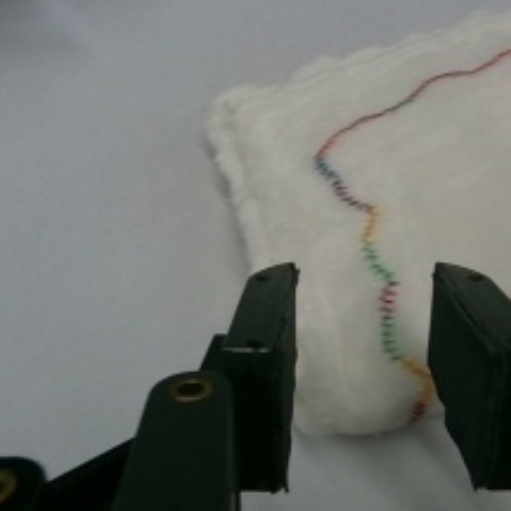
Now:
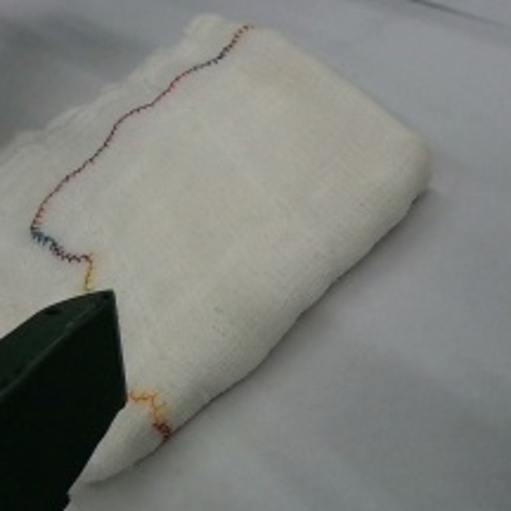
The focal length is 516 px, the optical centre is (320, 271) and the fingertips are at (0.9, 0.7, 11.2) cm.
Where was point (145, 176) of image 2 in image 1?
[449, 147]
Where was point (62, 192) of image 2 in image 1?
[355, 133]
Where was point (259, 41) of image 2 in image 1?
out of view
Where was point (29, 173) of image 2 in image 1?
[324, 101]
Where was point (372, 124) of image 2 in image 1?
out of view
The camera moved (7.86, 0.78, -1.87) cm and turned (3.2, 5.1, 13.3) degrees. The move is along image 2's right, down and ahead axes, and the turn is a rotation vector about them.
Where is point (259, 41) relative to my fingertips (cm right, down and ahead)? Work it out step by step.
Same point in image 1: out of view, so can't triangulate
Estimated depth ≈ 19.3 cm
Right of the camera = (x - centre x) * depth / focal length = (259 - 320) * 19.3 / 516 = -2.3 cm
Down from the camera = (y - centre y) * depth / focal length = (41 - 271) * 19.3 / 516 = -8.6 cm
Offset = (right, down, depth) - fingertips = (-2.3, -8.6, 19.3) - (0.9, 0.7, 11.2) = (-3.2, -9.3, 8.1) cm
Would the fingertips close on that exact spot? no
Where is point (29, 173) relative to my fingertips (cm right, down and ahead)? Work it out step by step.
Same point in image 1: (324, 101)
Lens distortion: small
Corrected for the turn = (324, 101) rotated by (-3.2, -5.1, -13.3) degrees = (243, 140)
Shift in x = 243 - 29 = 214 px
Pixels from centre = 243 - 320 = -77 px
Depth = (focal length * move right - pixels from centre * move ahead) / shift = (516 * 7.86 - (-77) * (-1.87)) / 214 = (4055.76 - 143.99) / 214 = 3911.77 / 214 = 18.3 cm
Right of the camera = (x - centre x) * depth / focal length = (29 - 320) * 18.3 / 516 = -10.3 cm
Down from the camera = (y - centre y) * depth / focal length = (173 - 271) * 18.3 / 516 = -3.5 cm
Offset = (right, down, depth) - fingertips = (-10.3, -3.5, 18.3) - (0.9, 0.7, 11.2) = (-11.2, -4.2, 7.1) cm
Would the fingertips close on that exact spot? no
